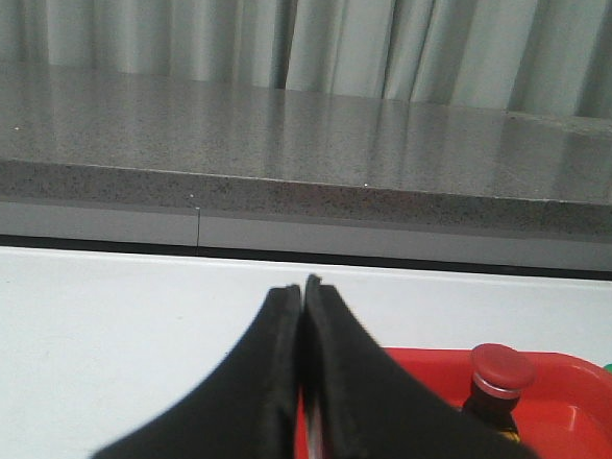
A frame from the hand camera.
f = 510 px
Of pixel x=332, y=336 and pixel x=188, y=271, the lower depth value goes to pixel x=332, y=336.
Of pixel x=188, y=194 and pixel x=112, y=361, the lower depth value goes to pixel x=112, y=361.
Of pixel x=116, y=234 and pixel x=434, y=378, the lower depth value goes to pixel x=434, y=378.
